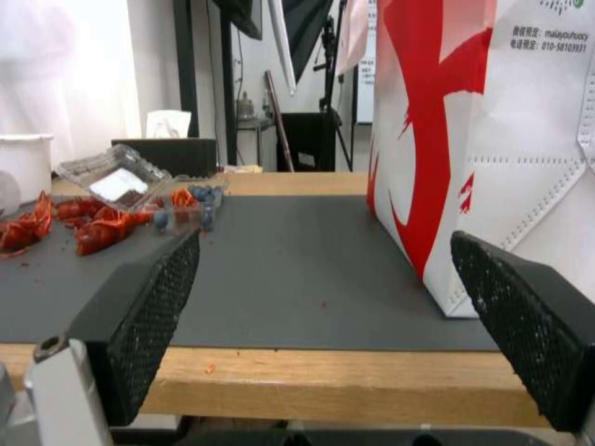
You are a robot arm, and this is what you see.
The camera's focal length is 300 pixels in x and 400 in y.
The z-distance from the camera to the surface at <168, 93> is 38.4 inches.
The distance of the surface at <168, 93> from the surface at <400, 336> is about 38.3 inches.
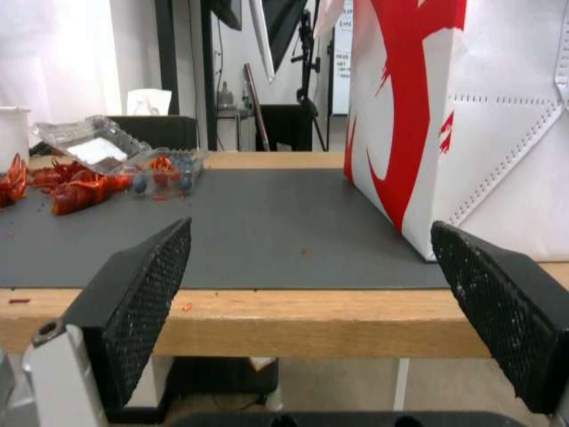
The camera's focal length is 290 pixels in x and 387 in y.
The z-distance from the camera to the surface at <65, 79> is 29.9 inches.
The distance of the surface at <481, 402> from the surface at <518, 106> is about 50.8 inches.
